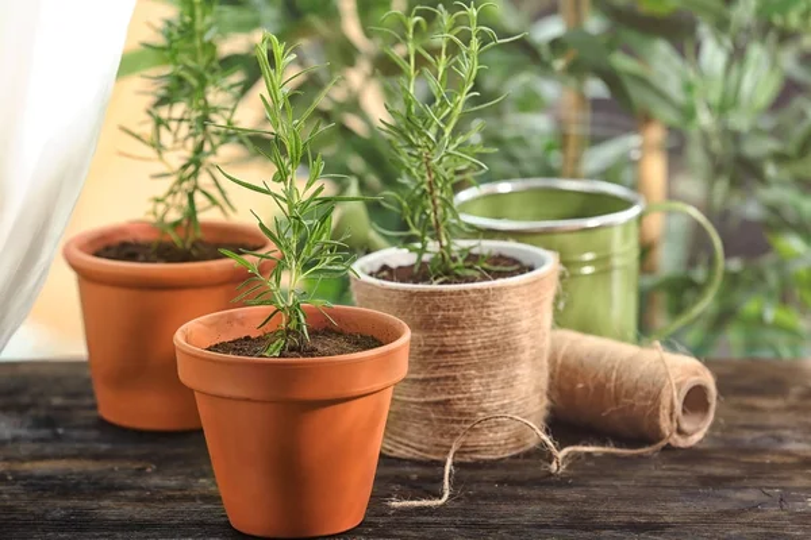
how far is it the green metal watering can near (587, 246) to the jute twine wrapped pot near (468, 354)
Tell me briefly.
~13.4 centimetres
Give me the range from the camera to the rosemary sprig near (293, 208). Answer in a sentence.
It's about 81.5 centimetres away.
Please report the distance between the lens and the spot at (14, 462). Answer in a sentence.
The camera is 92.7 centimetres from the spot at (14, 462).
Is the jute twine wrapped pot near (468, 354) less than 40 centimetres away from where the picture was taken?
Nope
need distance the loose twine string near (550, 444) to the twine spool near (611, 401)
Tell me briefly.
About 8.3 centimetres, straight-line.
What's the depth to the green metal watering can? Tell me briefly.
Estimated at 100.5 centimetres.
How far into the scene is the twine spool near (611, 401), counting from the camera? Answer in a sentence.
It's 96.2 centimetres away.
